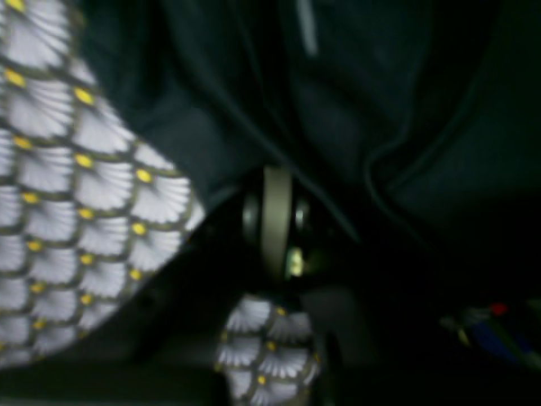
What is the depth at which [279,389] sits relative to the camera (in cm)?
18.5

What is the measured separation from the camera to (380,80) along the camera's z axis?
0.343 ft

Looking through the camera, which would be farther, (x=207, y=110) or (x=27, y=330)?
(x=27, y=330)

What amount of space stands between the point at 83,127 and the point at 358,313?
133mm

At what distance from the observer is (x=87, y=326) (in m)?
0.18

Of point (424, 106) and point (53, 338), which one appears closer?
point (424, 106)

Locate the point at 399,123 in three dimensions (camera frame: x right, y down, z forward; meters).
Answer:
(0.045, -0.028, 0.108)

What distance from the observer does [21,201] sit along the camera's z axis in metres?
0.15

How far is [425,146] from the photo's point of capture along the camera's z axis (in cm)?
11.2

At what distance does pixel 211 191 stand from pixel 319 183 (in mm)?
44

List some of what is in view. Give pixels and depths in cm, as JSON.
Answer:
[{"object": "dark fabric", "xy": [381, 112], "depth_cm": 10.8}]

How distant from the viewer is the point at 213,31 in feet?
0.34

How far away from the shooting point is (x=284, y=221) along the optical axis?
0.317 ft

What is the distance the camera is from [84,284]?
0.16 m

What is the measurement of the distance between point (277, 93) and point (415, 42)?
4.7 cm

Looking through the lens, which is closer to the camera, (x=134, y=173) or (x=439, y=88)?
(x=439, y=88)

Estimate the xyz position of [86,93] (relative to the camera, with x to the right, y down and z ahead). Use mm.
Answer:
(-77, -45, 127)

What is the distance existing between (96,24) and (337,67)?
0.09 m
